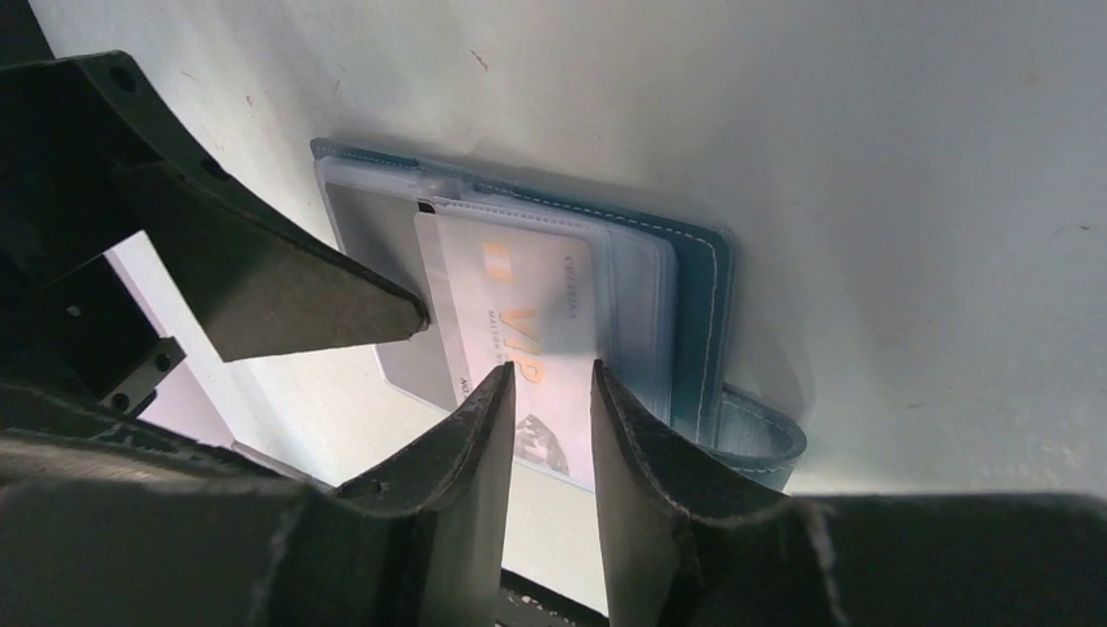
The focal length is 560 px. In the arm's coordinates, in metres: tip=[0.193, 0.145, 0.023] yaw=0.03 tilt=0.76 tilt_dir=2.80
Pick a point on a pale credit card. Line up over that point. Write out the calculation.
Pale credit card: at (513, 290)
Going straight down, the gripper lands at: (569, 364)
Gap right in the image: about -0.020 m
Gap up in the image: about 0.017 m
Image right, in the arm's axes = (cos(yaw), sin(yaw)) = (cos(0.03), sin(0.03)) = (1.000, 0.030)
Image up, in the arm's axes = (-sin(yaw), cos(yaw)) = (-0.030, 1.000)
Move = gap right * image right + gap up * image up = -0.020 * (1.000, 0.030) + 0.017 * (-0.030, 1.000) = (-0.021, 0.016) m
New position = tip + move = (0.193, 0.145) + (-0.021, 0.016) = (0.172, 0.161) m
Distance to move = sqrt((-0.021)^2 + 0.016^2) = 0.026 m
Lined up already (within 0.02 m)? 0.026 >= 0.02, so no
